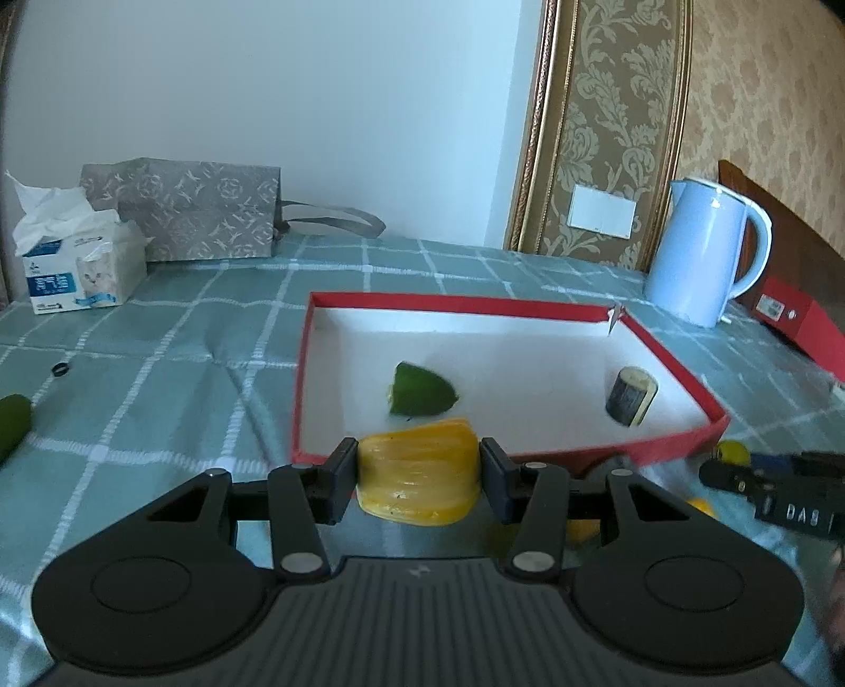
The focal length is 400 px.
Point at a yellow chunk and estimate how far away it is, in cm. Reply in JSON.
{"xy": [418, 475], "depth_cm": 13.2}
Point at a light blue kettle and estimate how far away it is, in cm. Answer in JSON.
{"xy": [693, 268], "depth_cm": 51.5}
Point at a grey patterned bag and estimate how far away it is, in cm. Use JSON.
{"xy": [198, 211], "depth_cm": 41.8}
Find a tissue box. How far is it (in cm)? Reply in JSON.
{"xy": [98, 268], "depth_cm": 29.3}
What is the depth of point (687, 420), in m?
0.280
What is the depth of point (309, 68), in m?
0.593
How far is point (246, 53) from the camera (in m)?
0.545
